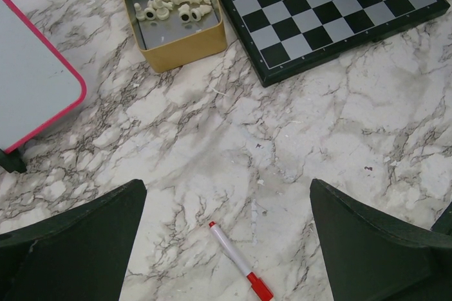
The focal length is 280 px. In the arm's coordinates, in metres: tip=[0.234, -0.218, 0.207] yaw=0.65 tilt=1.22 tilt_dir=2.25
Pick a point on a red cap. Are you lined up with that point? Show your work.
Red cap: at (255, 282)
Where the gripper would land, going straight down: (245, 220)
Offset right in the image ~ 0.011 m
Offset up in the image ~ -0.066 m
Image right, in the arm's axes = (cos(yaw), sin(yaw)) = (cos(0.65), sin(0.65)) = (0.796, 0.605)
Image up, in the arm's axes = (-sin(yaw), cos(yaw)) = (-0.605, 0.796)
Move = offset right * image right + offset up * image up = 0.011 * (0.796, 0.605) + (-0.066) * (-0.605, 0.796) = (0.049, -0.046) m
New position = tip + move = (0.234, -0.218) + (0.049, -0.046) = (0.283, -0.264) m
Distance to move = sqrt(0.049**2 + (-0.046)**2) = 0.067 m
Lined up (within 0.02 m)? 0.067 >= 0.02, so no
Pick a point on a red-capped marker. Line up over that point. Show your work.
Red-capped marker: at (234, 251)
Where the gripper would land, going straight down: (245, 220)
Offset right in the image ~ -0.012 m
Offset up in the image ~ -0.035 m
Image right, in the arm's axes = (cos(yaw), sin(yaw)) = (cos(0.65), sin(0.65)) = (0.796, 0.605)
Image up, in the arm's axes = (-sin(yaw), cos(yaw)) = (-0.605, 0.796)
Move = offset right * image right + offset up * image up = -0.012 * (0.796, 0.605) + (-0.035) * (-0.605, 0.796) = (0.012, -0.035) m
New position = tip + move = (0.234, -0.218) + (0.012, -0.035) = (0.246, -0.253) m
Distance to move = sqrt(0.012**2 + (-0.035)**2) = 0.037 m
Lined up before moving (within 0.02 m)? 0.037 >= 0.02, so no
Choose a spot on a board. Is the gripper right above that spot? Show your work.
Board: at (297, 27)
Where the gripper would land, going straight down: (245, 220)
Offset right in the image ~ 0.076 m
Offset up in the image ~ 0.255 m
Image right, in the arm's axes = (cos(yaw), sin(yaw)) = (cos(0.65), sin(0.65)) = (0.796, 0.605)
Image up, in the arm's axes = (-sin(yaw), cos(yaw)) = (-0.605, 0.796)
Move = offset right * image right + offset up * image up = 0.076 * (0.796, 0.605) + 0.255 * (-0.605, 0.796) = (-0.094, 0.249) m
New position = tip + move = (0.234, -0.218) + (-0.094, 0.249) = (0.140, 0.031) m
Distance to move = sqrt((-0.094)**2 + 0.249**2) = 0.266 m
Lined up (within 0.02 m)? 0.266 >= 0.02, so no
